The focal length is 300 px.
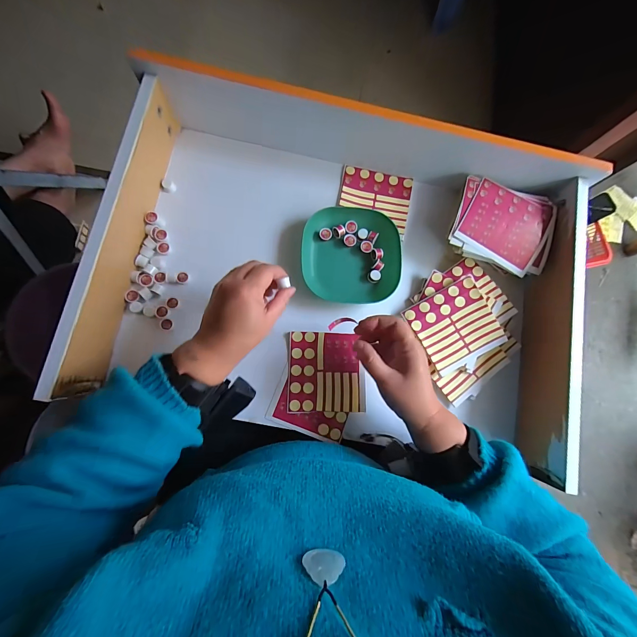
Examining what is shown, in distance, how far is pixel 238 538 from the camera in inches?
7.79

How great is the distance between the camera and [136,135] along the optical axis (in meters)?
0.353

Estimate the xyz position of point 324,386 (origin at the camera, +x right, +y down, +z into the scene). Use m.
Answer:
(0.007, 0.092, 0.398)

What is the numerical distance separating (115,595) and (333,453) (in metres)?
0.236

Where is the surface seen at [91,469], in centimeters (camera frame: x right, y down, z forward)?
(-18.3, 12.2, 23.9)

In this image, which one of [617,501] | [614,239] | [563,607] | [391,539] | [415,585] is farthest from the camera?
[614,239]

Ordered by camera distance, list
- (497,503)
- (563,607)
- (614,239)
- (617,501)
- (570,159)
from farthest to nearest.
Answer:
(614,239), (617,501), (570,159), (497,503), (563,607)

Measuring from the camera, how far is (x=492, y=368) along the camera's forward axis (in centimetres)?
41.1

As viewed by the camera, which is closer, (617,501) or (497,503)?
(497,503)

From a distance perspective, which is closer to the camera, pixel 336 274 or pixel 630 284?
pixel 336 274

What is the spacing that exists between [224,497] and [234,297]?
168 millimetres

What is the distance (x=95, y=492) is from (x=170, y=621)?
0.443 ft

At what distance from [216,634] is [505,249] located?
468mm

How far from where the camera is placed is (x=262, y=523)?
8.29 inches

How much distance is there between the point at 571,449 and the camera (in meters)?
0.334

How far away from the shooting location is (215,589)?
17.0 cm

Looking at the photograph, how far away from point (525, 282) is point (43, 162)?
1.062 meters

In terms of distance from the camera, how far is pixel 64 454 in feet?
0.774

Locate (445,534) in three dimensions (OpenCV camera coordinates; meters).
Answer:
(0.087, 0.148, 0.203)

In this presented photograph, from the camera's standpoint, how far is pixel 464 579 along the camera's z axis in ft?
0.604

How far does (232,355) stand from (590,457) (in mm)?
1321

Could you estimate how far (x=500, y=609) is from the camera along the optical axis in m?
0.169

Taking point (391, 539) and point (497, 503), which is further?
point (497, 503)
